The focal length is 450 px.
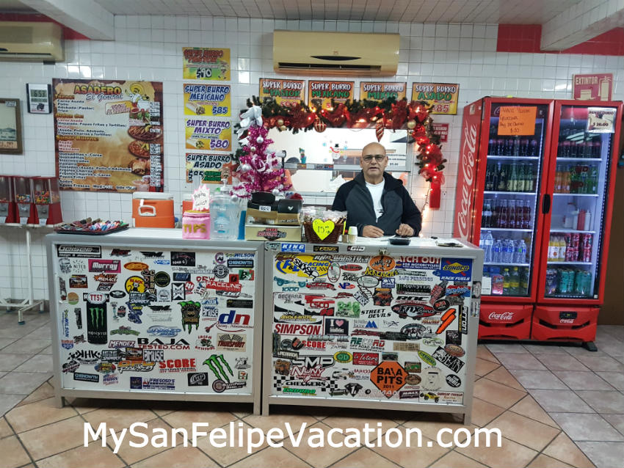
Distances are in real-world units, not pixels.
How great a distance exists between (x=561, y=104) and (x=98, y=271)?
13.9 ft

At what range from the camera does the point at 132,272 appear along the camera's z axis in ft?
9.36

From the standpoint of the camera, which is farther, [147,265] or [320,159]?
[320,159]

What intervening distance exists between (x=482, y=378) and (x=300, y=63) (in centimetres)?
341

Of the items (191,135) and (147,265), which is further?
(191,135)

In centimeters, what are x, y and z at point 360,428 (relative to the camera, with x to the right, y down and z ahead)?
(31, 126, 291)

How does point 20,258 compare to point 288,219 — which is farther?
point 20,258

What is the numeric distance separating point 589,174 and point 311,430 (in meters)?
3.73

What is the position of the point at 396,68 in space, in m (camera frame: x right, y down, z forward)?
(0.87, -1.70, 4.59)

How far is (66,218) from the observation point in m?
5.05

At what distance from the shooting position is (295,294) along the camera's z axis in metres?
2.85

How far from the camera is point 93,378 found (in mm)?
2971

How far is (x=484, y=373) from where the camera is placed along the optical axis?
12.4 feet

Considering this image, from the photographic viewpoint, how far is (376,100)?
468 cm

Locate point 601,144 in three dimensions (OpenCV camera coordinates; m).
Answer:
(2.87, -0.88, 4.43)

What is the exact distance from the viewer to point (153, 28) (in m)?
4.74

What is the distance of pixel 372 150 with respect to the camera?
3580 millimetres

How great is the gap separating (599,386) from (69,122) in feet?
18.6

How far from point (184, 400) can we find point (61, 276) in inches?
44.6

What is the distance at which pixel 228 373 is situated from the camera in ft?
9.66

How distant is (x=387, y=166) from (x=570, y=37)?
2.08 metres
